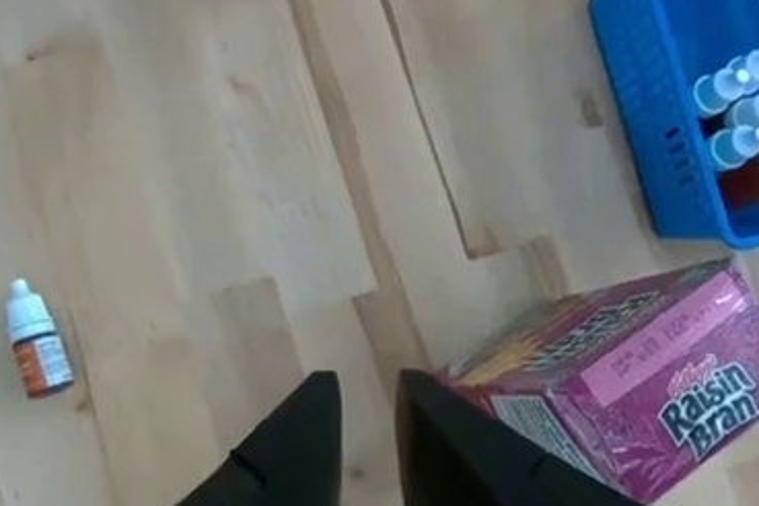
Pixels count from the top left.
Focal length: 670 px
Q1. How far away from the fingertips is the small white-capped bottle located at <29, 326>? (Unit: millimeters)
A1. The gap from the gripper tips to the small white-capped bottle located at <29, 326> is around 201 mm.

Q2. In a straight line, how far is the pink Raisin Bran carton located at <638, 369> from the fingertips? (Unit: millimeters)
A2. Distance from the fingertips to the pink Raisin Bran carton located at <638, 369>: 103 mm.

